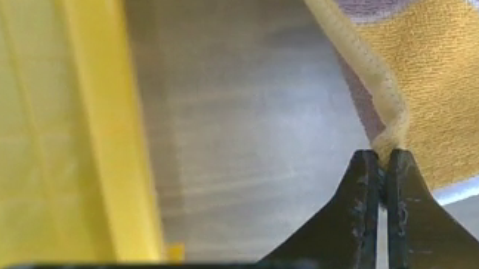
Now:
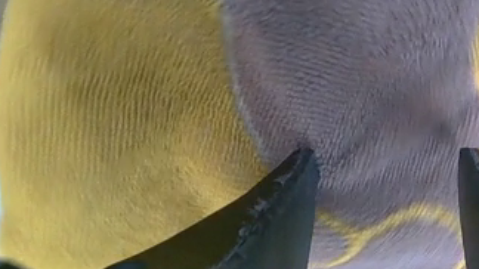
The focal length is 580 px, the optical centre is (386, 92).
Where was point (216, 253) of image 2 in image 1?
on the gripper
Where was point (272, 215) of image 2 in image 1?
on the gripper
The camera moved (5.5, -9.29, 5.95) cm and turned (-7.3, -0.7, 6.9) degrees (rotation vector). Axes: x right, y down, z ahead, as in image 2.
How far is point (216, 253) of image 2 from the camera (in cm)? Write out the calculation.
Same point in image 1: it moves with the camera, so can't triangulate
Estimated depth ≈ 8.2 cm
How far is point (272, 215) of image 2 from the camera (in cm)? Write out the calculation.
Same point in image 1: it moves with the camera, so can't triangulate
Estimated depth ≈ 9.9 cm
